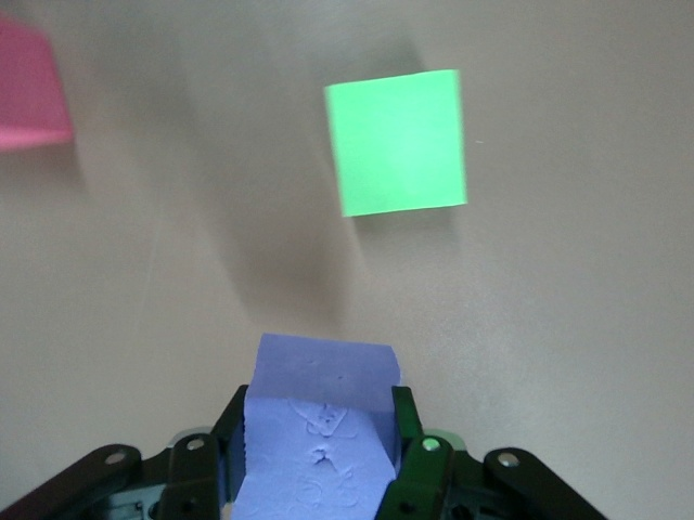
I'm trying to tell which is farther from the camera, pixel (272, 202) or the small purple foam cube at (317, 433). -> pixel (272, 202)
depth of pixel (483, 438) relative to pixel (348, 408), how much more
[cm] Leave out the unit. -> 15.4
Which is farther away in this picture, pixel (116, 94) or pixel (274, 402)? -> pixel (116, 94)
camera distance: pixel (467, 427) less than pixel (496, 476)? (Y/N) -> N
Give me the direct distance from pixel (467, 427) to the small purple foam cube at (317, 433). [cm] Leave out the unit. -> 18.8
